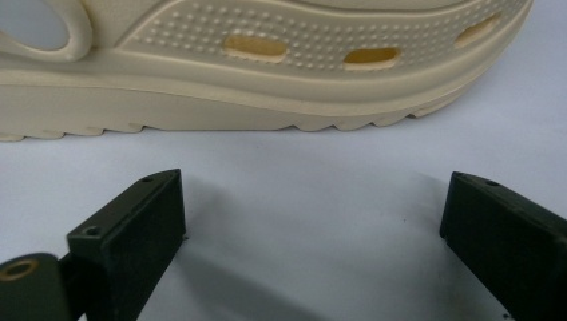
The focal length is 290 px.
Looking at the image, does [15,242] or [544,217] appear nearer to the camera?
[544,217]

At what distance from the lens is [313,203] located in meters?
0.104

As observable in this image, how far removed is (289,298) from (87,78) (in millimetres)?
89

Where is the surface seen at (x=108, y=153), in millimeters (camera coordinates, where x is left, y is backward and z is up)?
(60, -100, 2)

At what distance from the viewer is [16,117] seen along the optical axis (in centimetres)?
9.7

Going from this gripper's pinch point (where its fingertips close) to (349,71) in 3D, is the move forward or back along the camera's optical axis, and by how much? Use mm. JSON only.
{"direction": "back", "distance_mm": 22}

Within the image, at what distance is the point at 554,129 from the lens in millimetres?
119

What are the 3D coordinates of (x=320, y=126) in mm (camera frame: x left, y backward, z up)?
(-14, -113, 13)

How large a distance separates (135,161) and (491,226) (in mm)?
105

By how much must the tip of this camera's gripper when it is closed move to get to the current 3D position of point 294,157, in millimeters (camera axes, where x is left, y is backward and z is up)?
(4, 0, 8)

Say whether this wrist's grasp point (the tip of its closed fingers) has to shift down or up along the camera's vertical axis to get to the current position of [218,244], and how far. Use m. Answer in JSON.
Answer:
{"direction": "down", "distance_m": 0.022}

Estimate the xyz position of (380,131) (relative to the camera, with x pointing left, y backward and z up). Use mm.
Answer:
(-40, -118, 12)

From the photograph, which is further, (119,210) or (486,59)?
(486,59)

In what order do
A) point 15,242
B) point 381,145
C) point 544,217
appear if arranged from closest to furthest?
point 544,217 → point 15,242 → point 381,145

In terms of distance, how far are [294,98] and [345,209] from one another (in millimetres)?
42

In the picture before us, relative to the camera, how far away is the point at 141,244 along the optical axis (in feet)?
0.207

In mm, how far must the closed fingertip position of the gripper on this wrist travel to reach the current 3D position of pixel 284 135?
19

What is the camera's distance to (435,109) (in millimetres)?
119

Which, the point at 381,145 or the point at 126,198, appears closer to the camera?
the point at 126,198

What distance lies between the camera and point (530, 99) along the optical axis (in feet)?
0.413

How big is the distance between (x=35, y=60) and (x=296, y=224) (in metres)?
0.089

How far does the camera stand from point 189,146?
11.3cm

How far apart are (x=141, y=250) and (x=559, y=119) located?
162 millimetres

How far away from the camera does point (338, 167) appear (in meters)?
0.110

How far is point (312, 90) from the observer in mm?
94

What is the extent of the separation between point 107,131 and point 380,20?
9.6 cm

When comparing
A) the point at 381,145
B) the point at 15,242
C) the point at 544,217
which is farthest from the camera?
the point at 381,145
